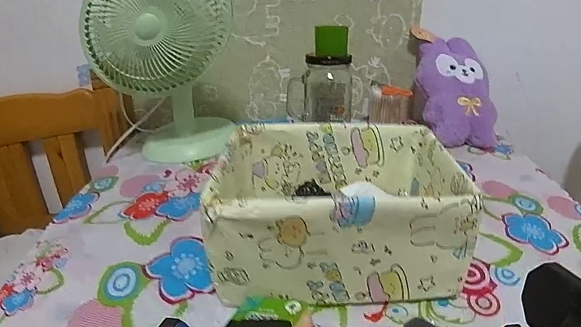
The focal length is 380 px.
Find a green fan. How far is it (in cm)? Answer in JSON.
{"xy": [157, 11], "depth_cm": 37.0}
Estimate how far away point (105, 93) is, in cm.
57.3
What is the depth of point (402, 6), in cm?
60.9
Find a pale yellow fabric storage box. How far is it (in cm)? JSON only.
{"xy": [337, 248], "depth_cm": 25.3}
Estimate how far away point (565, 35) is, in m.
0.65
